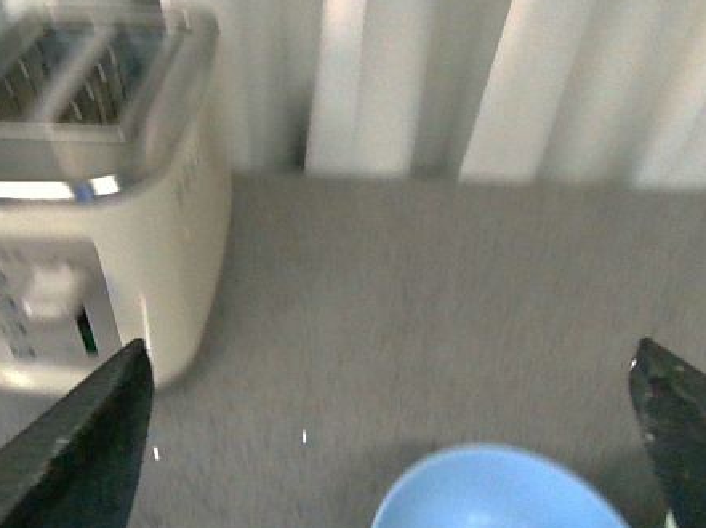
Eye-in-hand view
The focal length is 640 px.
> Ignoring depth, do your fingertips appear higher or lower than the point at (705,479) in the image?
Higher
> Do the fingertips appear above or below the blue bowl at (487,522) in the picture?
Above
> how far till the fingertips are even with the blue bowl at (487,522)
14.1 cm
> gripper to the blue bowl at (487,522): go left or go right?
Right
